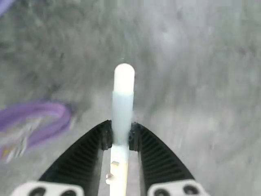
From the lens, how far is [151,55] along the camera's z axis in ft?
0.42

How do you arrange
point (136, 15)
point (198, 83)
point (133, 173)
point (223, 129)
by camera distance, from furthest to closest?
point (133, 173), point (223, 129), point (198, 83), point (136, 15)

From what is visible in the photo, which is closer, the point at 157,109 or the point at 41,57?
the point at 41,57

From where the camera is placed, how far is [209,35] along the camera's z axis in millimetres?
122

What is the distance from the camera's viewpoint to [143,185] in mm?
84

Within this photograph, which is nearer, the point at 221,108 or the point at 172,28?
the point at 172,28

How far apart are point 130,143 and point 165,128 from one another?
1.84 inches

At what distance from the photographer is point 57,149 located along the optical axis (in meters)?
0.17

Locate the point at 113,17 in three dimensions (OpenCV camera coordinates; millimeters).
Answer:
(-13, -51, 117)

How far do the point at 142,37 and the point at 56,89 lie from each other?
0.253ft

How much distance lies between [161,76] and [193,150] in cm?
8.1

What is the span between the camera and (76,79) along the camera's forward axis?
0.14 m

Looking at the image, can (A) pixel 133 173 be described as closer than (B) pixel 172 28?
No

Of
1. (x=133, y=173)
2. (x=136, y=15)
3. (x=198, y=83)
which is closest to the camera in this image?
(x=136, y=15)

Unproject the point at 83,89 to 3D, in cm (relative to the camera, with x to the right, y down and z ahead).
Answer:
(-3.9, -0.7, 14.2)

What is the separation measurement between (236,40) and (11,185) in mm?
258

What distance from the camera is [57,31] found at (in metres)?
0.12

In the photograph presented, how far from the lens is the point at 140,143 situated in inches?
4.45

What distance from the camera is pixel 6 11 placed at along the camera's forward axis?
116 millimetres

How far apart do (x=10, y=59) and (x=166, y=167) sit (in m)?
0.13

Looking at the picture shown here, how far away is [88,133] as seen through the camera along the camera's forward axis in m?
0.12

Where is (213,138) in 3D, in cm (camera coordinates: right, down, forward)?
(7.1, 3.6, 16.5)

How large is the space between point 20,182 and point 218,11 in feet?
0.79
